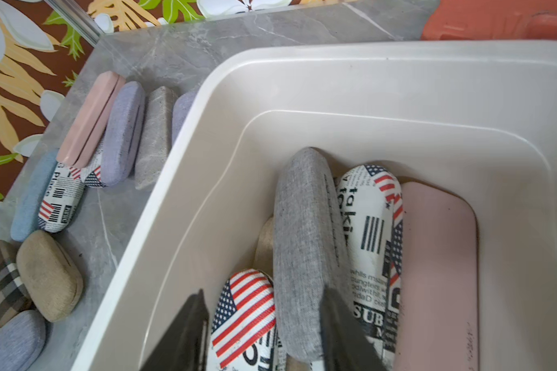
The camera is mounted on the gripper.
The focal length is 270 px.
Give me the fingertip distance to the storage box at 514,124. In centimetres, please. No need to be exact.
17
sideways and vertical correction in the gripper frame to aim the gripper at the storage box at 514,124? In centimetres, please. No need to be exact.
15 to the right and 3 up
